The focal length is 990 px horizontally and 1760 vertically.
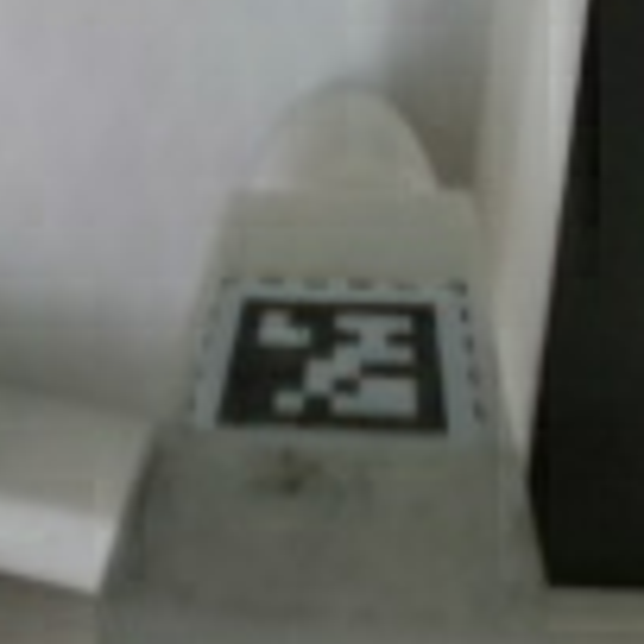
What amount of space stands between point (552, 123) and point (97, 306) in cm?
7.3

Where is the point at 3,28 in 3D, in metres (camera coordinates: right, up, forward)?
(-0.050, 0.026, 0.153)

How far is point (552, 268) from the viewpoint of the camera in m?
0.163

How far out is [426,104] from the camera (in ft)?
0.515

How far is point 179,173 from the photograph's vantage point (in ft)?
0.517

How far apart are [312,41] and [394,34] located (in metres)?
0.013

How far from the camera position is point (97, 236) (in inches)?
6.25

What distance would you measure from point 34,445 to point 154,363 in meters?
0.021

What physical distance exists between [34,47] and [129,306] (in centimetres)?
2.7

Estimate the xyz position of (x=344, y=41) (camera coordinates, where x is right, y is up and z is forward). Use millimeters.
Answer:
(3, 25, 155)

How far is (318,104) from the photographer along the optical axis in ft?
0.507

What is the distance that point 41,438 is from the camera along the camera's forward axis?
0.155m

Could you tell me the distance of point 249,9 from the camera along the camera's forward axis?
15.4 cm

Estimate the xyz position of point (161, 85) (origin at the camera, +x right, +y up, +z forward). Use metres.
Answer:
(-0.025, 0.021, 0.155)

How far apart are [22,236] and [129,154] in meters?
0.019

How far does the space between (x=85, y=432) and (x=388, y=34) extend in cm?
6.0

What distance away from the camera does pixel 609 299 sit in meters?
0.164

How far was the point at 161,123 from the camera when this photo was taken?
15.6 cm
